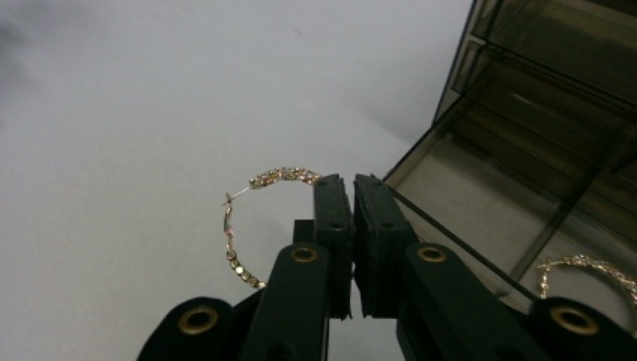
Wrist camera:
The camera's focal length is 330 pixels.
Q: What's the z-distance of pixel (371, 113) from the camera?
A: About 21.6 centimeters from the camera.
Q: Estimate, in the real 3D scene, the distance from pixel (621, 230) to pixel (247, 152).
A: Straight line: 20.8 centimeters.
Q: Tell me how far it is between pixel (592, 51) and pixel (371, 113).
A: They're about 11.8 centimeters apart.
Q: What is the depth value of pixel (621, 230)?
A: 16.2 centimeters or so.
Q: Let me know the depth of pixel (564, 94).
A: 13.1 centimeters from the camera.
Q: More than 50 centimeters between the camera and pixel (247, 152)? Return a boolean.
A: false
